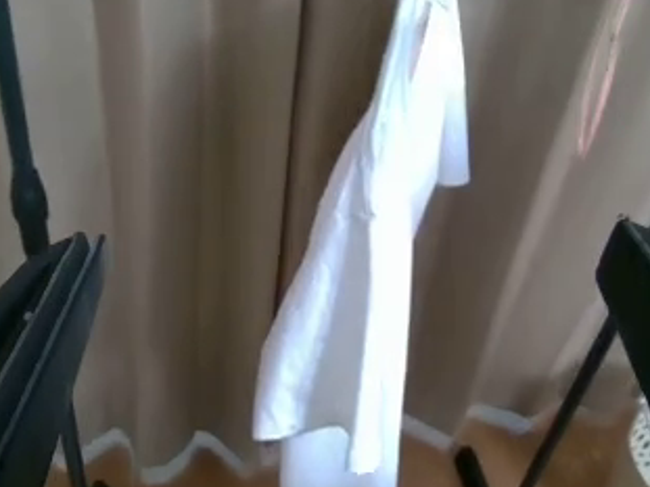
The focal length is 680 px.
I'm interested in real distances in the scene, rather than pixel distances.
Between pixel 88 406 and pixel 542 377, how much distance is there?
2.986 ft

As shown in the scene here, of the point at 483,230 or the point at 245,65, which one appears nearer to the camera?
the point at 245,65

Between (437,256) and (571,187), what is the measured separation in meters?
0.247

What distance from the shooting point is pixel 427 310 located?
4.214ft

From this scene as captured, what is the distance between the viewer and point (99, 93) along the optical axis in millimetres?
871

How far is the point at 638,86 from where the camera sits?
103.3 centimetres

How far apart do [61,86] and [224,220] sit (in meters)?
0.301

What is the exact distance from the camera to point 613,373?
1483 millimetres

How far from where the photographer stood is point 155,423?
1.249 m

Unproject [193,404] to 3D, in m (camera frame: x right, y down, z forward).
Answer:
(-0.253, 0.309, 1.291)

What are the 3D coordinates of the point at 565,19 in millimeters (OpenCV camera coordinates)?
(308, -287, 904)

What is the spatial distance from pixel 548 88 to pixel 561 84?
1.7cm

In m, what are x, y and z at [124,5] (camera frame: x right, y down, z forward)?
(-0.227, -0.268, 0.778)

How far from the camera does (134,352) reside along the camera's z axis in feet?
3.759

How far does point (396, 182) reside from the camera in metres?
0.504

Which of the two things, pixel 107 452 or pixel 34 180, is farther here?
pixel 107 452

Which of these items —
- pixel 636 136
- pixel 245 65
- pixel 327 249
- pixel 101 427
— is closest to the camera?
pixel 327 249

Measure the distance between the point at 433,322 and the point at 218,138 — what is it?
22.60 inches

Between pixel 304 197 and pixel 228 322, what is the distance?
291 mm

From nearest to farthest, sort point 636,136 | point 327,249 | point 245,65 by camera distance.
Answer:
point 327,249 → point 245,65 → point 636,136

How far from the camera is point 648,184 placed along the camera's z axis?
1.123 meters

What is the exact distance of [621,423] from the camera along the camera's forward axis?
1.583m

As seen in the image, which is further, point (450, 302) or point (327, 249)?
point (450, 302)
